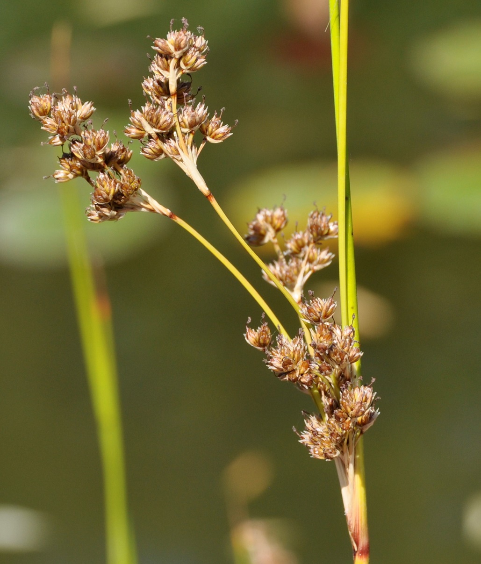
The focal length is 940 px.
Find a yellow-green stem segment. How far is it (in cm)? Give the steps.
Location: (218, 256)
Edges: (141, 188), (289, 336)
Size in the image = √((289 − 141)² + (336 − 188)²) = 209 px
Real size ≈ 2.9 cm
Distance = focal length × real size ÷ size in the image = 940 × 2.9 ÷ 209 = 13.0 cm
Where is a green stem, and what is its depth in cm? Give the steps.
Location: (234, 231)
Edges: (183, 160), (298, 313)
Size in the image = √((298 − 183)² + (313 − 160)²) = 191 px
Real size ≈ 2.7 cm
Distance = focal length × real size ÷ size in the image = 940 × 2.7 ÷ 191 = 13.3 cm
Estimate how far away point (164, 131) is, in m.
0.134
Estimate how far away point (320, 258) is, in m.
0.149
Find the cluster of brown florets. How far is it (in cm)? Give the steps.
Location: (316, 340)
Edges: (280, 206), (341, 453)
Size in the image = √((341 − 280)² + (453 − 206)²) = 254 px
Real size ≈ 3.5 cm
Distance = focal length × real size ÷ size in the image = 940 × 3.5 ÷ 254 = 13.0 cm
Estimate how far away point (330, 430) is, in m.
0.127
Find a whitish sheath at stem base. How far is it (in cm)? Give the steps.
Location: (354, 499)
Edges: (348, 443), (361, 563)
Size in the image = √((361 − 348)² + (563 − 443)²) = 121 px
Real size ≈ 1.7 cm
Distance = focal length × real size ÷ size in the image = 940 × 1.7 ÷ 121 = 13.2 cm
